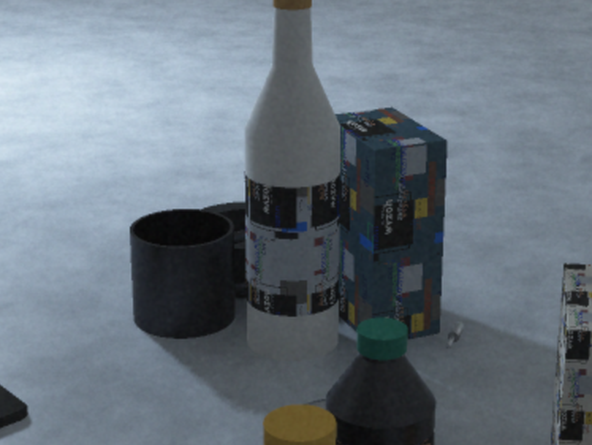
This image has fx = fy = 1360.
Please give distance of the mug at (185, 274) from the spot at (401, 117). Tell me briefly. approx 22.2 centimetres
Please give distance of the spot at (375, 285) from the spot at (168, 86). Tell me briefly. approx 80.7 centimetres
Please give distance of the spot at (238, 216) from the spot at (415, 165). Tell me briefly. approx 25.9 centimetres
Please give distance of the spot at (257, 279) from the spot at (372, 379). Tell me briefly. approx 30.6 centimetres
